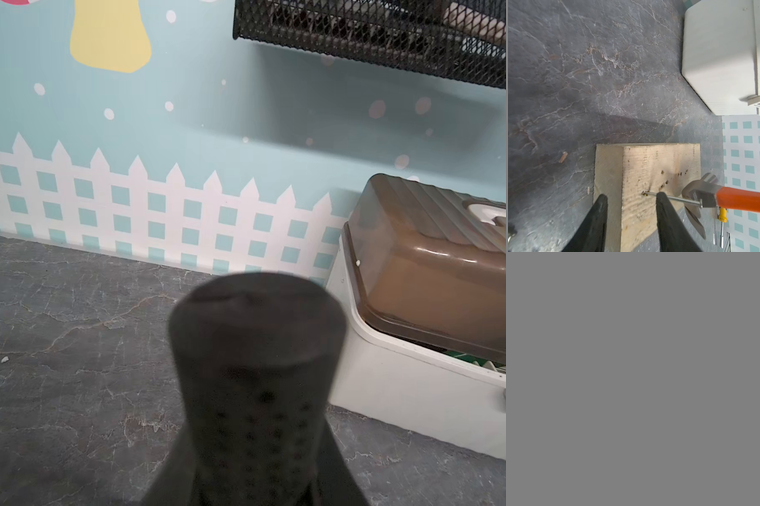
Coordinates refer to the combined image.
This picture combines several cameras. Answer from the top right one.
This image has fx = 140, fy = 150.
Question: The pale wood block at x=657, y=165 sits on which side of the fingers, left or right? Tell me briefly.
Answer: It's right for the pale wood block at x=657, y=165.

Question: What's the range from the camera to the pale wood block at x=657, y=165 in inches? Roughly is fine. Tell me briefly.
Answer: 6 inches.

